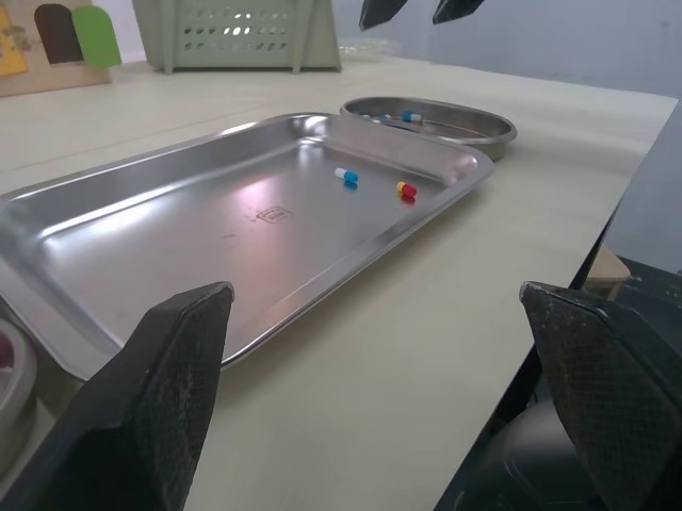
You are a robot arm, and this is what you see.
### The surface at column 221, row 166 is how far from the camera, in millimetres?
350 mm.

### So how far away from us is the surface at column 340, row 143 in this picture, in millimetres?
390 mm.

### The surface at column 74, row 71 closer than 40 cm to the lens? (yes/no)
No.

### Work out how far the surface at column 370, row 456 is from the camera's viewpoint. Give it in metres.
0.141 m.

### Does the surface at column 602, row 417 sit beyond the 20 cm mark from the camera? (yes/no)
No.

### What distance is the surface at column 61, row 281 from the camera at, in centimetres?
21.7 cm.

